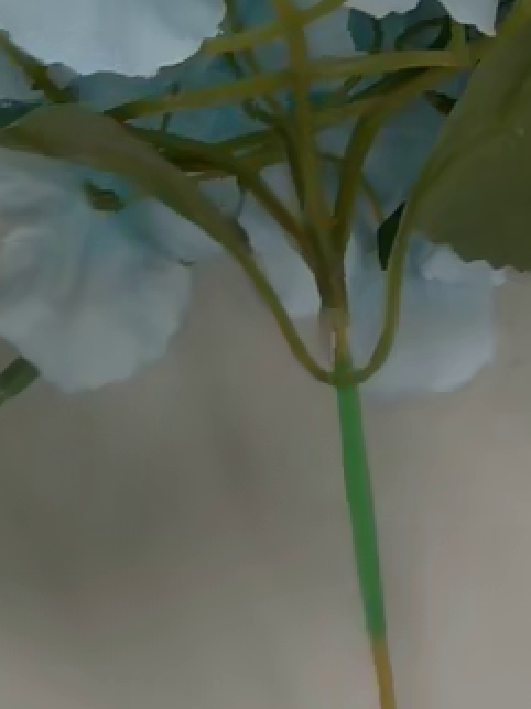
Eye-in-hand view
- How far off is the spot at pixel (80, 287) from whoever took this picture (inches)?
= 7.9
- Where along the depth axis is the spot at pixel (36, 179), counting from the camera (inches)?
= 7.8
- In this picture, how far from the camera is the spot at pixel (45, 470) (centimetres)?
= 20.2
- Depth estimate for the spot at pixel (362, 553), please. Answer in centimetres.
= 18.1
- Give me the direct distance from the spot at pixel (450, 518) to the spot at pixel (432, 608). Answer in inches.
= 0.8
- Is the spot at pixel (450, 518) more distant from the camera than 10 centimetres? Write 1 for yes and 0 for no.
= 1
